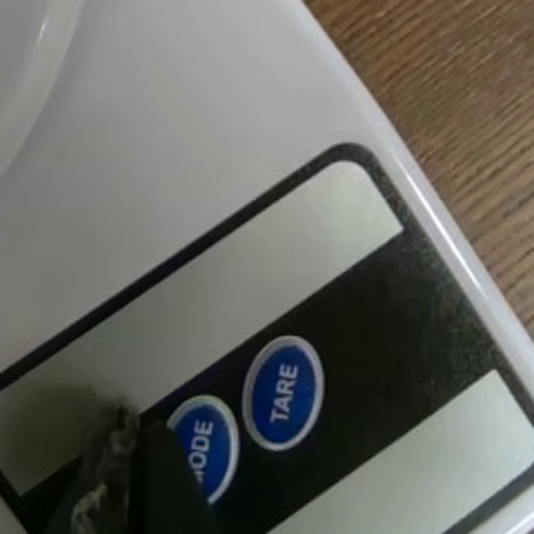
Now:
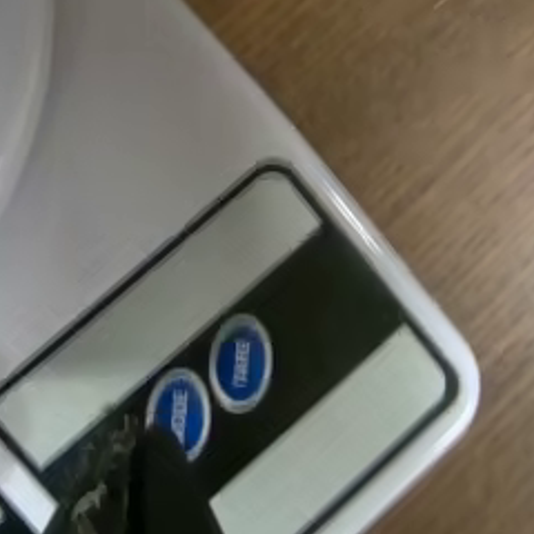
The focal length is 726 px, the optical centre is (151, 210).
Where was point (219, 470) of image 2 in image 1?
[241, 527]
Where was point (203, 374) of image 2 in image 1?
[234, 405]
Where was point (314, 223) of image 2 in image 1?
[394, 229]
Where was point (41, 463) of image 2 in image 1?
[20, 491]
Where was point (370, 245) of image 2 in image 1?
[458, 264]
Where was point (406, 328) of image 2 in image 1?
[495, 373]
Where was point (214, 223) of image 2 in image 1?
[268, 217]
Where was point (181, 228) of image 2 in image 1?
[225, 218]
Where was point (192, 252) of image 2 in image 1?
[236, 250]
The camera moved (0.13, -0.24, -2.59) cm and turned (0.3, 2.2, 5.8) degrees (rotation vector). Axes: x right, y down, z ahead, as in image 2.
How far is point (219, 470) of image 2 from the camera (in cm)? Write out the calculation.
Same point in image 1: (241, 527)
Lens distortion: small
Corrected for the turn = (241, 527) rotated by (-0.3, -2.2, -5.8) degrees = (245, 521)
Shift in y = 521 - 470 = 51 px
Pixels from centre = 521 - 210 = 311 px
Depth = (focal length × move down - pixels from centre × move ahead) / shift = (726 × (-0.24) - 311 × (-2.59)) / 51 = (-174.24 - (-805.49)) / 51 = 631.25 / 51 = 12.4 cm
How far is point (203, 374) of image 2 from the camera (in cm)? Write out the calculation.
Same point in image 1: (234, 405)
Lens distortion: small
Corrected for the turn = (234, 405) rotated by (-0.3, -2.2, -5.8) degrees = (225, 400)
Shift in y = 400 - 374 = 26 px
Pixels from centre = 400 - 210 = 190 px
Depth = (focal length × move down - pixels from centre × move ahead) / shift = (726 × (-0.24) - 190 × (-2.59)) / 26 = (-174.24 - (-492.1)) / 26 = 317.86 / 26 = 12.2 cm
